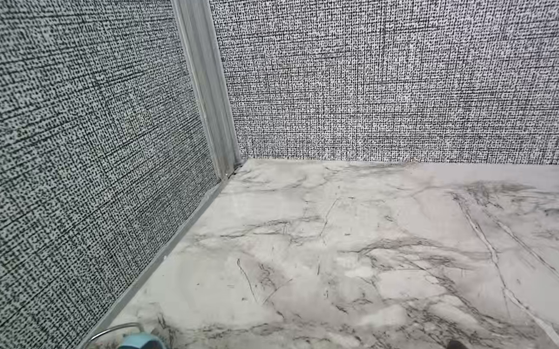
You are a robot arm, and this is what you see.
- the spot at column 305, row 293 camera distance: 10.3 inches
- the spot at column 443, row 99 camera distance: 17.3 inches
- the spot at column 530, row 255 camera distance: 10.2 inches
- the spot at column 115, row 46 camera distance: 14.5 inches
